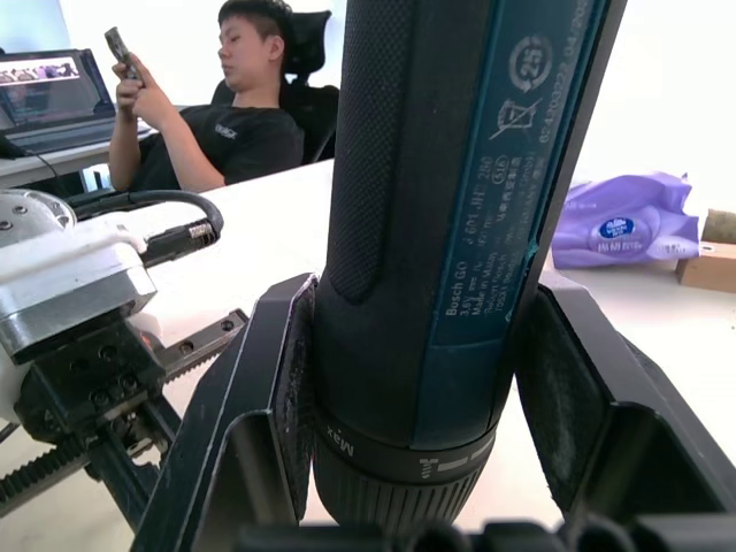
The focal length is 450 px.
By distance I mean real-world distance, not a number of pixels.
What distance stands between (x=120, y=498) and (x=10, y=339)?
0.057 m

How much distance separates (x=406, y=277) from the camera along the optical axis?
0.063 meters

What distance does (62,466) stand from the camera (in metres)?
0.141

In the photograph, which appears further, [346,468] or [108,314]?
[108,314]

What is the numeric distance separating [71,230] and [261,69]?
1.159m

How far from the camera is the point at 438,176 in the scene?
57mm

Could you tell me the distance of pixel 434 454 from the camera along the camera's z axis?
7.7 centimetres

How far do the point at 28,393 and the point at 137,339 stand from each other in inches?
1.35

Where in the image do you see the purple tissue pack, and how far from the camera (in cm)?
(628, 219), 30.7 cm

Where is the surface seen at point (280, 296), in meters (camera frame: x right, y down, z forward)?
(-0.016, 0.004, 0.081)

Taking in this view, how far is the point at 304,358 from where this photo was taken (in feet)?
0.253

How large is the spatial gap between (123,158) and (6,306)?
1291 mm

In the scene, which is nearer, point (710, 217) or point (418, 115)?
point (418, 115)

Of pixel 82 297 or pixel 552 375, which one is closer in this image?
pixel 552 375

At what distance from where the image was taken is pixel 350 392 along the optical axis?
0.247 ft

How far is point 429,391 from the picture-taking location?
0.231ft

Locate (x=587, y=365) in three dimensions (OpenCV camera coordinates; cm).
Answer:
(3.0, 1.3, 6.1)

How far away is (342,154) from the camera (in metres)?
0.065
